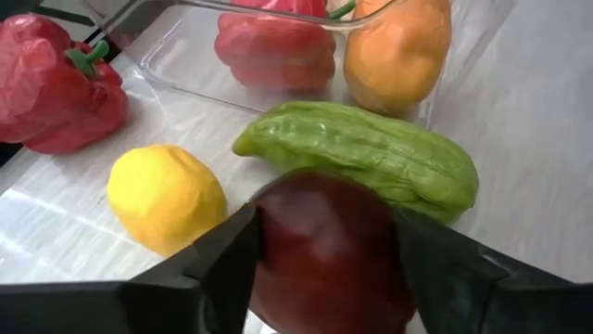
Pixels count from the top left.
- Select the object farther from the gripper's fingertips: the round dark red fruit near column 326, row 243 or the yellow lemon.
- The yellow lemon
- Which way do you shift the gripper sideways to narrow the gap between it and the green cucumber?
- Right
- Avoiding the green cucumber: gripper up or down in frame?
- Down
